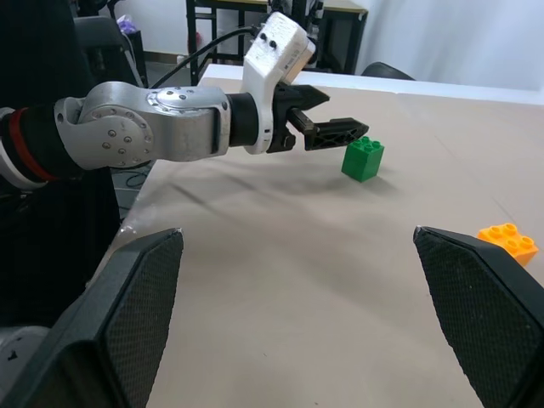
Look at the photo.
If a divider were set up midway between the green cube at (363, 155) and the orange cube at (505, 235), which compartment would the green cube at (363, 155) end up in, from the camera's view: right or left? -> left
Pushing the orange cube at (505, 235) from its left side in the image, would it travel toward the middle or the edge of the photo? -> the edge
